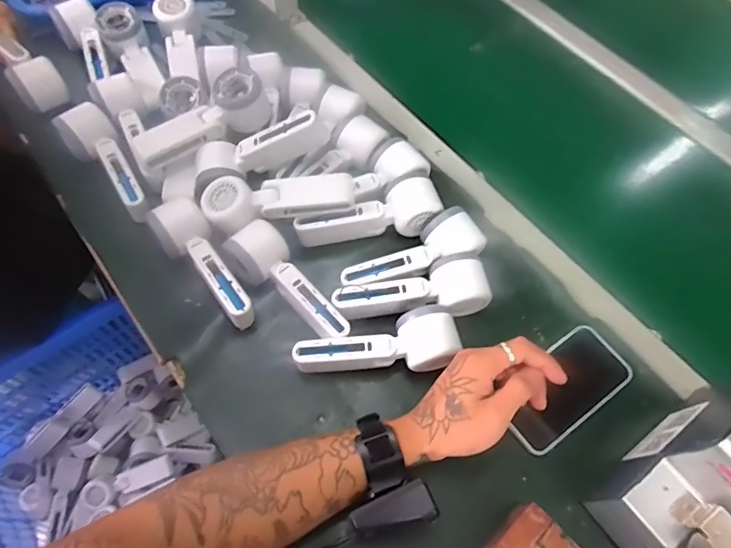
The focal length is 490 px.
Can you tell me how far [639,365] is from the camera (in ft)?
1.68

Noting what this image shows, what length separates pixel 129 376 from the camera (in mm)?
1001

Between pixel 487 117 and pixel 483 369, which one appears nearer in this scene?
pixel 483 369

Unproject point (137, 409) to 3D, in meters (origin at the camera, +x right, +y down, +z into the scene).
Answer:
(-0.461, 0.275, 0.966)

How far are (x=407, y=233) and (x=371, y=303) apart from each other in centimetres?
10.0

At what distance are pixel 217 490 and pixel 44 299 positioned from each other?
58.0 cm

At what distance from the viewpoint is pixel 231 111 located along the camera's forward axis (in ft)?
1.85

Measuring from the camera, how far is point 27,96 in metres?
0.58

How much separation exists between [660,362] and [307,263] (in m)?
0.40

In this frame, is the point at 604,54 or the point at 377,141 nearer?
the point at 377,141

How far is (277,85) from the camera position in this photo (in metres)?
0.63

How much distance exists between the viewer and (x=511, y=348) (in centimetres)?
42.2

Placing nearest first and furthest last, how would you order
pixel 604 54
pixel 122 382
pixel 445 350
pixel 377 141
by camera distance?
pixel 445 350, pixel 377 141, pixel 604 54, pixel 122 382

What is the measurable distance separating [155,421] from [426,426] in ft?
2.48

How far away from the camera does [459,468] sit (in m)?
0.47

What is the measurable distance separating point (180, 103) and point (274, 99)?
0.371 feet

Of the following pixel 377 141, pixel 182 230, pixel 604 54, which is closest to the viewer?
pixel 182 230

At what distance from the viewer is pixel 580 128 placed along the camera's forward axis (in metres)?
0.84

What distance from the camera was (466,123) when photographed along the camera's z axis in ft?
2.72

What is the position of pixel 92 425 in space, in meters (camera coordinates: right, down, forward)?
(-0.535, 0.298, 0.936)

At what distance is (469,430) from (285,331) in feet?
0.76

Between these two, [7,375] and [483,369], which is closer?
[483,369]

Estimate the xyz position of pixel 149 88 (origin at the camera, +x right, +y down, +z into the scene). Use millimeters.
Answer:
(-279, -238, 633)
